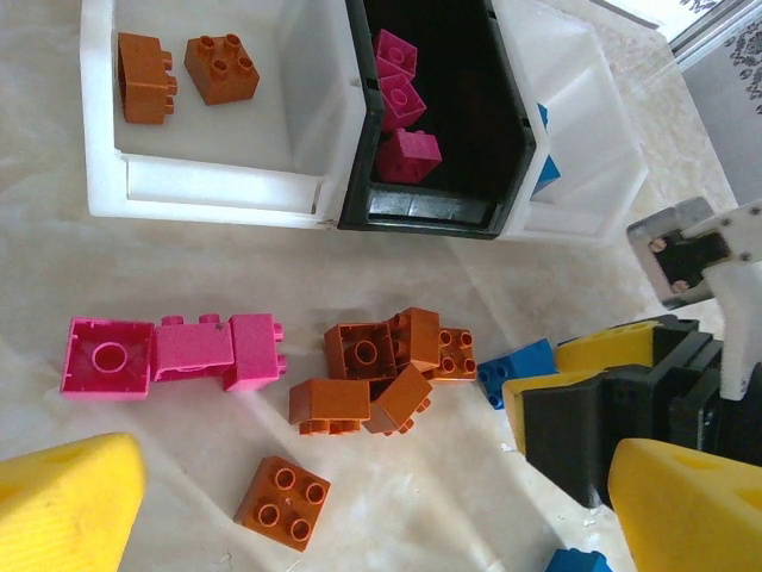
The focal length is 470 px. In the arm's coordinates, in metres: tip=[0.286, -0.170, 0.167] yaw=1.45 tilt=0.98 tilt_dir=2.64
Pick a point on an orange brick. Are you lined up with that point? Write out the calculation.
Orange brick: at (281, 505)
Where the gripper would land if lowered straight down: (213, 482)
Gap right in the image ≈ 0.027 m
Gap up in the image ≈ -0.009 m
Image right, in the arm's axes = (cos(yaw), sin(yaw)) = (cos(1.45), sin(1.45)) = (0.121, 0.993)
Image up, in the arm's axes = (-sin(yaw), cos(yaw)) = (-0.993, 0.121)
Move = gap right * image right + gap up * image up = 0.027 * (0.121, 0.993) + (-0.009) * (-0.993, 0.121) = (0.012, 0.026) m
Target = tip + move = (0.286, -0.170) + (0.012, 0.026) = (0.298, -0.144) m
Distance to move = sqrt(0.012^2 + 0.026^2) = 0.029 m
Lined up (within 0.02 m)? 0.029 >= 0.02, so no
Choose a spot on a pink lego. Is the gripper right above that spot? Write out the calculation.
Pink lego: at (107, 366)
Where the gripper would land if lowered straight down: (213, 482)
Gap right in the image ≈ -0.054 m
Gap up in the image ≈ 0.043 m
Image right, in the arm's axes = (cos(yaw), sin(yaw)) = (cos(1.45), sin(1.45)) = (0.121, 0.993)
Image up, in the arm's axes = (-sin(yaw), cos(yaw)) = (-0.993, 0.121)
Move = gap right * image right + gap up * image up = -0.054 * (0.121, 0.993) + 0.043 * (-0.993, 0.121) = (-0.049, -0.048) m
Target = tip + move = (0.286, -0.170) + (-0.049, -0.048) = (0.237, -0.218) m
Distance to move = sqrt((-0.049)^2 + (-0.048)^2) = 0.069 m
Lined up (within 0.02 m)? 0.069 >= 0.02, so no
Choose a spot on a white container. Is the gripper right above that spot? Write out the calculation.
White container: at (266, 160)
Where the gripper would land if lowered straight down: (213, 482)
Gap right in the image ≈ 0.003 m
Gap up in the image ≈ 0.184 m
Image right, in the arm's axes = (cos(yaw), sin(yaw)) = (cos(1.45), sin(1.45)) = (0.121, 0.993)
Image up, in the arm's axes = (-sin(yaw), cos(yaw)) = (-0.993, 0.121)
Move = gap right * image right + gap up * image up = 0.003 * (0.121, 0.993) + 0.184 * (-0.993, 0.121) = (-0.182, 0.025) m
Target = tip + move = (0.286, -0.170) + (-0.182, 0.025) = (0.104, -0.145) m
Distance to move = sqrt((-0.182)^2 + 0.025^2) = 0.184 m
Lined up (within 0.02 m)? 0.184 >= 0.02, so no
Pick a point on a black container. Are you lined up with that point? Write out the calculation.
Black container: at (478, 119)
Where the gripper would land if lowered straight down: (213, 482)
Gap right in the image ≈ 0.132 m
Gap up in the image ≈ 0.235 m
Image right, in the arm's axes = (cos(yaw), sin(yaw)) = (cos(1.45), sin(1.45)) = (0.121, 0.993)
Image up, in the arm's axes = (-sin(yaw), cos(yaw)) = (-0.993, 0.121)
Move = gap right * image right + gap up * image up = 0.132 * (0.121, 0.993) + 0.235 * (-0.993, 0.121) = (-0.217, 0.160) m
Target = tip + move = (0.286, -0.170) + (-0.217, 0.160) = (0.069, -0.010) m
Distance to move = sqrt((-0.217)^2 + 0.160^2) = 0.270 m
Lined up (within 0.02 m)? 0.270 >= 0.02, so no
